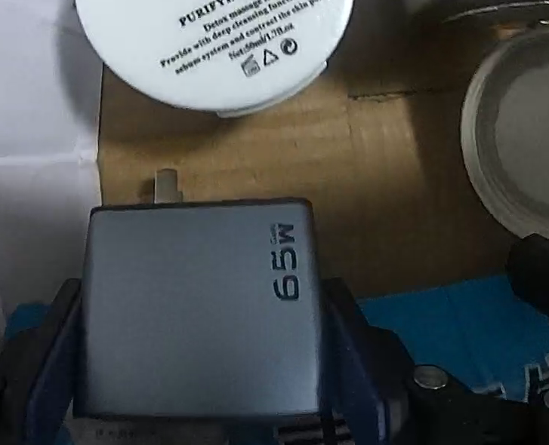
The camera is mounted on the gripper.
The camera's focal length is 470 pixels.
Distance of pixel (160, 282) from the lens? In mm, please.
about 90 mm
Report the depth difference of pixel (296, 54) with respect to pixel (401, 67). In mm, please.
about -43 mm
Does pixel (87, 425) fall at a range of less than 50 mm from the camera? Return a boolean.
false
